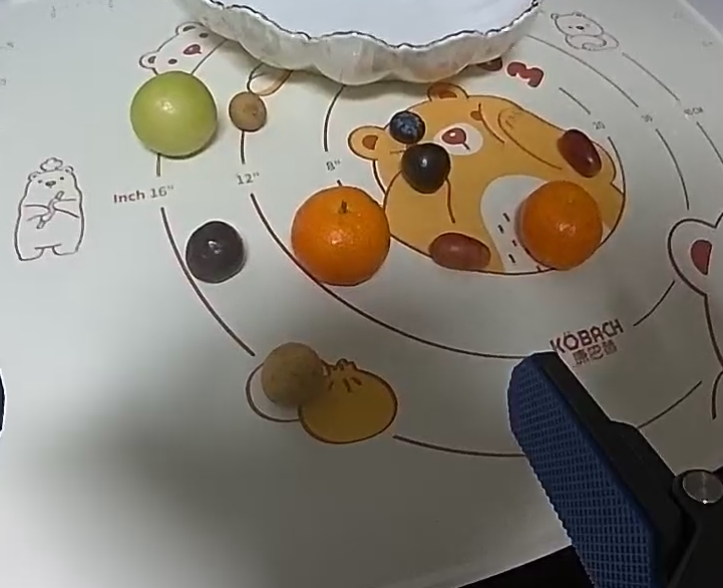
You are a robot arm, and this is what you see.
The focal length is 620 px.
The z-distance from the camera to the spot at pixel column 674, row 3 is 53 centimeters.
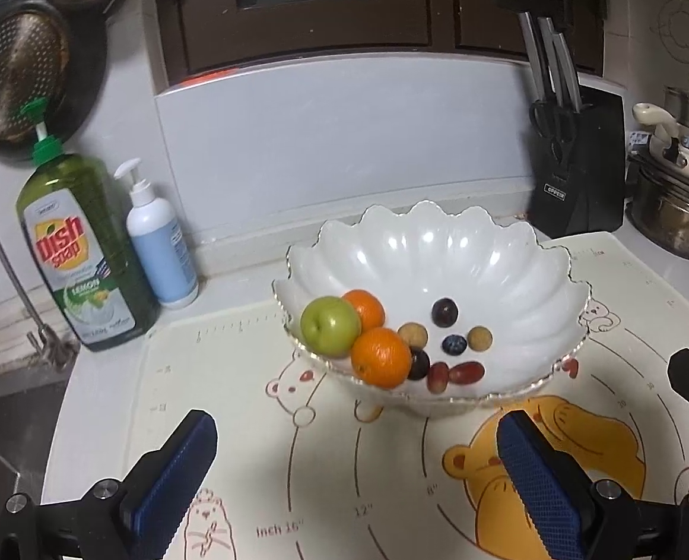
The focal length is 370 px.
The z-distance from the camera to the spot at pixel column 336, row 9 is 39 centimeters.
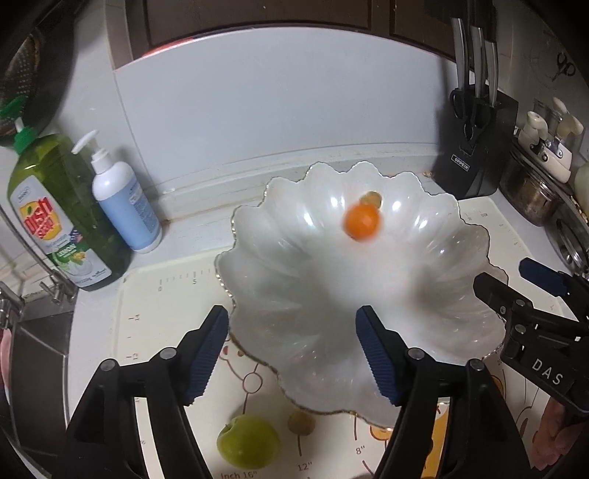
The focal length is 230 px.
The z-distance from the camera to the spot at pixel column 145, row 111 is 20 centimeters.
